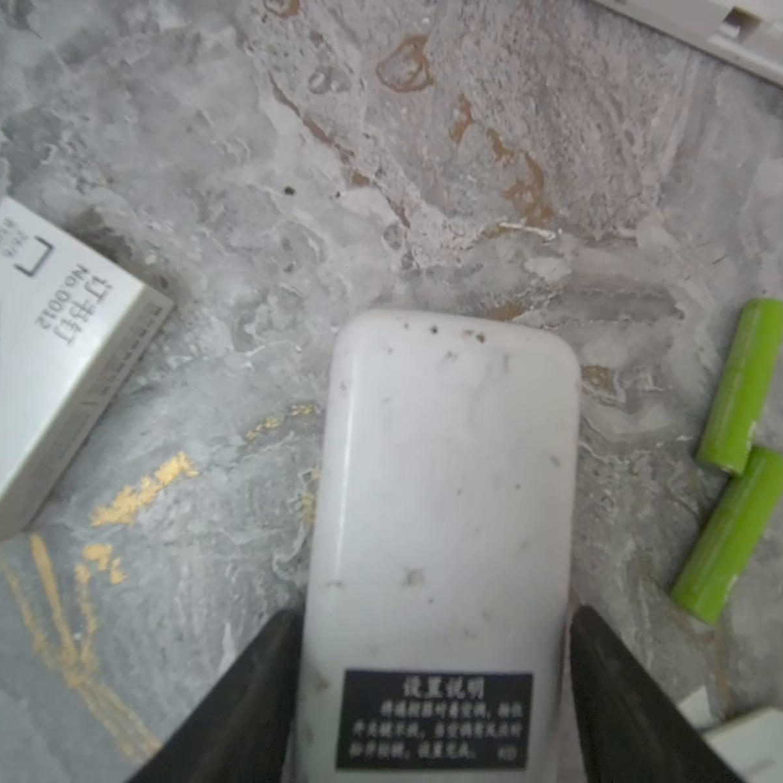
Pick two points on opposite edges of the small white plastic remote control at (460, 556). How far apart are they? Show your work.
Actual size ≈ 5.2 cm
Opposite edges: (311, 542), (569, 567)
Apparent size = √((569 - 311)² + (567 - 542)²) = 259 px
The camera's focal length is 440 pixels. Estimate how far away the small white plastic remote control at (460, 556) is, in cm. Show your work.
Distance = focal length · actual size / apparent size = 440 · 5.2 / 259 = 8.8 cm
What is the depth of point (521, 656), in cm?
8.6
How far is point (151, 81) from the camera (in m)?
0.104
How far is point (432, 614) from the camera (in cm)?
8.4
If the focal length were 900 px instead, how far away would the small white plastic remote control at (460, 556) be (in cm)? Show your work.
Distance = focal length · actual size / apparent size = 900 · 5.2 / 259 = 18.1 cm
